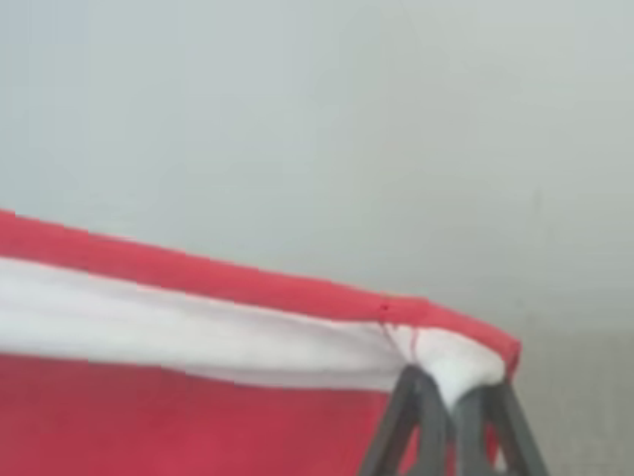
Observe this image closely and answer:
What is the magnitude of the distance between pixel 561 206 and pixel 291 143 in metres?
0.21

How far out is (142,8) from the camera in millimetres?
589

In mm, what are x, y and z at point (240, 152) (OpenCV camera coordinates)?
(-55, -64, 618)

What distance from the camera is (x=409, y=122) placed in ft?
1.77

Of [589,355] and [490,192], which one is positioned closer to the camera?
[589,355]

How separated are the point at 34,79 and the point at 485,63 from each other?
1.205 ft

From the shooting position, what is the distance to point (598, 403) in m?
0.36

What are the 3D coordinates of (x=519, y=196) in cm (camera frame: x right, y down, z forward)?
(14.5, -3.2, 53.1)

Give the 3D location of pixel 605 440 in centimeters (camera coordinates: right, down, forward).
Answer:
(13.7, 9.5, 32.9)

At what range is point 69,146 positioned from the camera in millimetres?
688

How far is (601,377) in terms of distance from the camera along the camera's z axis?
0.38m

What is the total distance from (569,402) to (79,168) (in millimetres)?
483

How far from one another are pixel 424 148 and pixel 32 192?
14.84 inches

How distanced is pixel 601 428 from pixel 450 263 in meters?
0.26

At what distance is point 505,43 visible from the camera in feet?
1.58

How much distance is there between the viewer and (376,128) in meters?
0.55

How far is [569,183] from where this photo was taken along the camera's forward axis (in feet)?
1.67

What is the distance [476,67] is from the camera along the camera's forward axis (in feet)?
1.64

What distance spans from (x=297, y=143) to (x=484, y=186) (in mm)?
145
